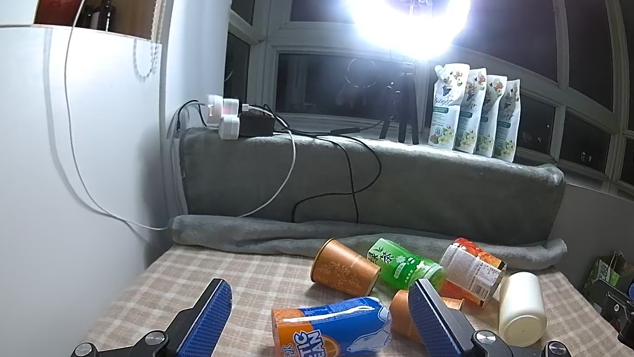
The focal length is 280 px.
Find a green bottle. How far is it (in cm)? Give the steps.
Pixel: (404, 263)
Opposite edges: (395, 289), (412, 253)
Size in the image = sqrt((412 - 395)^2 + (289 - 253)^2) = 40 px
Actual size: about 5.7 cm
Depth = focal length * actual size / size in the image = 280 * 5.7 / 40 = 39.9 cm
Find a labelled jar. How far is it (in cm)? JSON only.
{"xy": [475, 269], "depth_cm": 34.5}
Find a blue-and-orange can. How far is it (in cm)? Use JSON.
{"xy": [332, 332], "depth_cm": 25.1}
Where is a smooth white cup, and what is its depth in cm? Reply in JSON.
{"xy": [522, 309], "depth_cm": 25.8}
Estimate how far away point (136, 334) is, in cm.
25.9
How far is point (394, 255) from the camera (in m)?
0.399
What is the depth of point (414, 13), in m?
0.455
